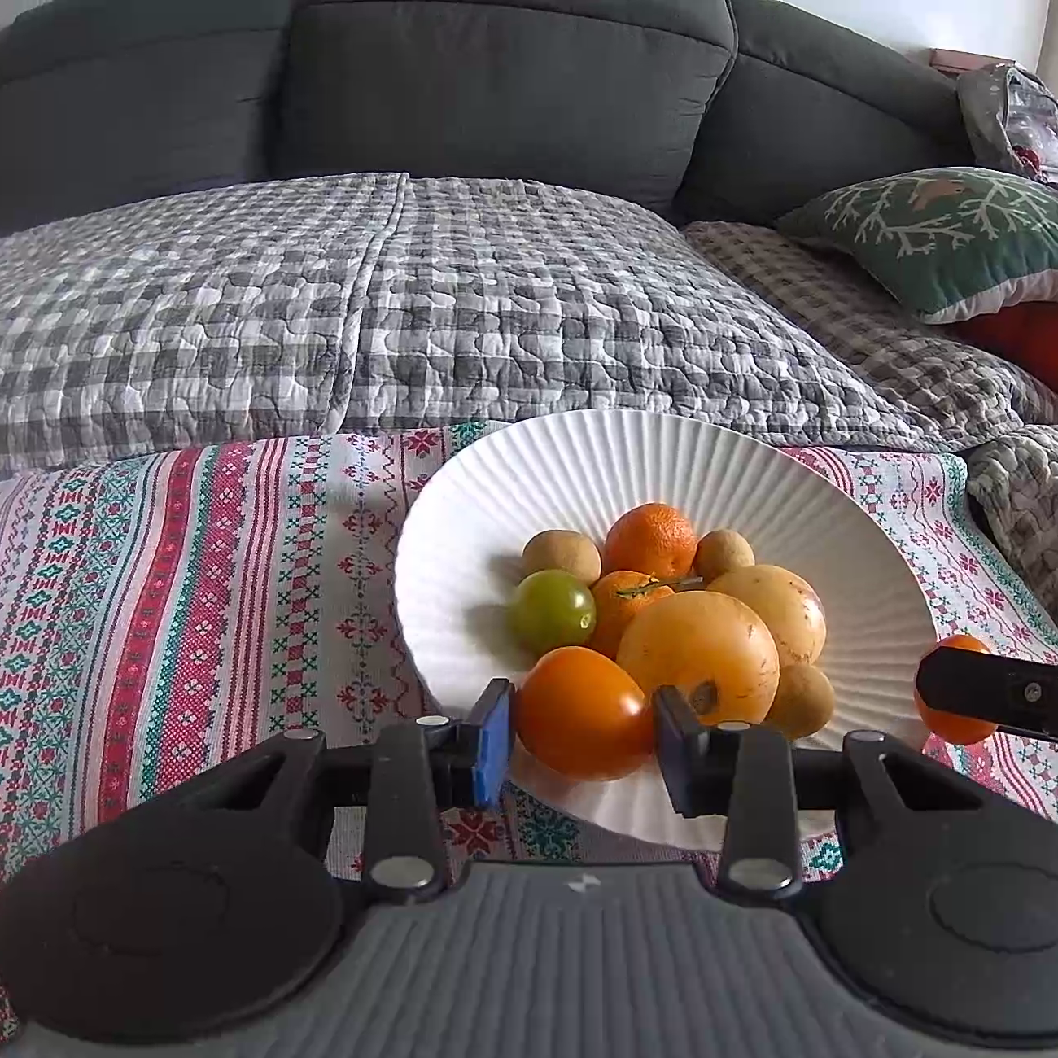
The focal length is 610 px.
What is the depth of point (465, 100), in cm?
57.5
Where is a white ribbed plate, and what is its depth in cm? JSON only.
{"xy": [570, 468], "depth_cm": 27.0}
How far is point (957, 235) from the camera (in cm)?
41.2
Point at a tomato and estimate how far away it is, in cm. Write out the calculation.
Position in the image: (584, 718)
Endpoints: (530, 671), (640, 765)
Size in the image = sqrt((640 - 530)**2 + (765 - 671)**2) = 145 px
Real size ~ 3.4 cm
Distance from the camera = focal length * real size / size in the image = 610 * 3.4 / 145 = 14.3 cm
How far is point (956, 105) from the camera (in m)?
0.636
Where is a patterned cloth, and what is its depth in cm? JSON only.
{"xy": [150, 615], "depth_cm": 19.9}
